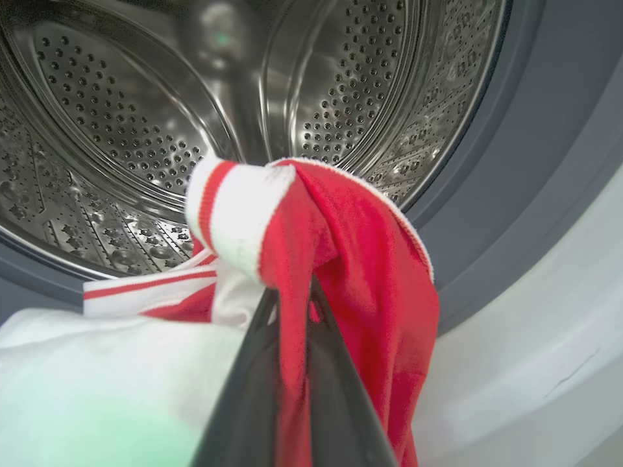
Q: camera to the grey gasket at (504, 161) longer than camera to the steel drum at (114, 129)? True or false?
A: false
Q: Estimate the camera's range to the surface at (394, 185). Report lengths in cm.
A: 39.4 cm
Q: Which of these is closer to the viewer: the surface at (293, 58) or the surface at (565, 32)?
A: the surface at (565, 32)
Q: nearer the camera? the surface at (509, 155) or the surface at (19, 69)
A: the surface at (509, 155)
